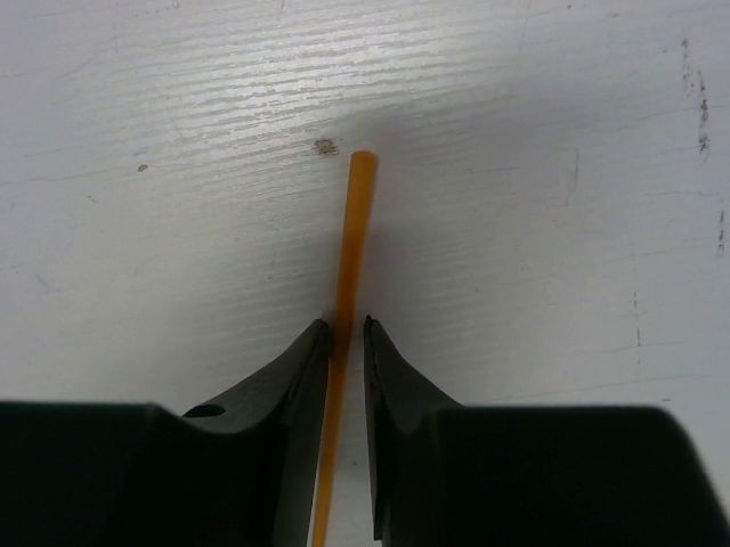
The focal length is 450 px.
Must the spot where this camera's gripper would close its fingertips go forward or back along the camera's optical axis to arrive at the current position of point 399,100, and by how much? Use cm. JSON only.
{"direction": "back", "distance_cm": 2.1}

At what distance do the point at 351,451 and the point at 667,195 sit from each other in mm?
137

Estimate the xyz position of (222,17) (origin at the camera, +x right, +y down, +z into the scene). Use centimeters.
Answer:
(-3.9, -7.2, 12.1)

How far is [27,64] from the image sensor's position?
125 mm

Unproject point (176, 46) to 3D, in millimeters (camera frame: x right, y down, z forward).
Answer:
(-53, -65, 123)

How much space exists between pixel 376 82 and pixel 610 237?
87mm

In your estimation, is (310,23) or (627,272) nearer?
(310,23)

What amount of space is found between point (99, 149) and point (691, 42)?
6.82 inches

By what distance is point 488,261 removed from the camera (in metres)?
0.14

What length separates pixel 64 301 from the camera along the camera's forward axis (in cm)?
14.7

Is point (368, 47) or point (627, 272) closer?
point (368, 47)

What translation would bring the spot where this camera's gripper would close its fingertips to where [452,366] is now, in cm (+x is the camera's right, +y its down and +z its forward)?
(3.7, 1.3, 0.6)

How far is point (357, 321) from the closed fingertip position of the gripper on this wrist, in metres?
0.005

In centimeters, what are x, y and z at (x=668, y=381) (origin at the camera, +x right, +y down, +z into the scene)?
(10.8, 3.6, 15.8)

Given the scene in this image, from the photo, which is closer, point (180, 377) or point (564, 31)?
point (564, 31)

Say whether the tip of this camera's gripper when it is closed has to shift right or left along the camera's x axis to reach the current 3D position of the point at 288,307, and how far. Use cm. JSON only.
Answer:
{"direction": "left", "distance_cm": 1.9}

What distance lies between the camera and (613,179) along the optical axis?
13.6 centimetres

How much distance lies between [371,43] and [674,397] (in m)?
0.16

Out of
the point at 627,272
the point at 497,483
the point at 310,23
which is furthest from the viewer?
the point at 627,272

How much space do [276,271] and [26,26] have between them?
0.10m

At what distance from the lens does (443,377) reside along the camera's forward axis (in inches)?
6.18

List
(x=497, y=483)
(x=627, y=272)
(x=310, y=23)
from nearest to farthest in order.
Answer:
(x=497, y=483) → (x=310, y=23) → (x=627, y=272)

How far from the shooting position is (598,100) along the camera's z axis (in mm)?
129

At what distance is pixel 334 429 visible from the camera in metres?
0.16

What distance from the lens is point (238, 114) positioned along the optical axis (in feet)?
0.42

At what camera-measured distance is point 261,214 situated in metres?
0.14

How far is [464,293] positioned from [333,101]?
7.2 cm
